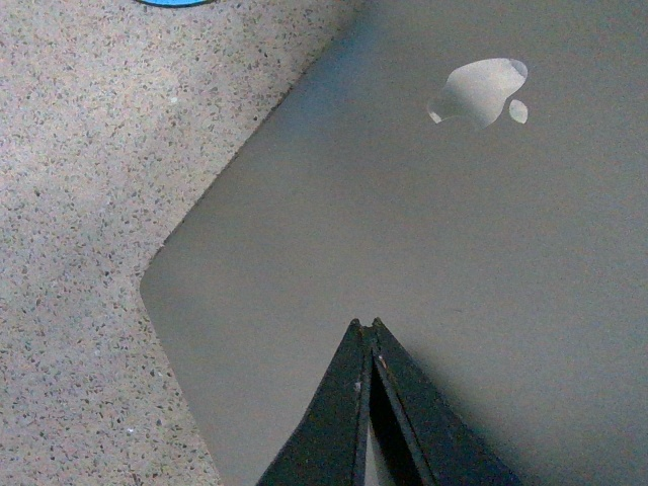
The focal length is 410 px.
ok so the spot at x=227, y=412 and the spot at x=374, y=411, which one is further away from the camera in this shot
the spot at x=227, y=412

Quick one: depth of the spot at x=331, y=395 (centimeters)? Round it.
~7 centimeters

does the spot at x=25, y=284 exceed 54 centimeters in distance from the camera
no

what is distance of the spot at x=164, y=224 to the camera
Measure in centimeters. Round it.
~22 centimeters

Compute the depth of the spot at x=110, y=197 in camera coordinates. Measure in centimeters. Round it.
~22 centimeters

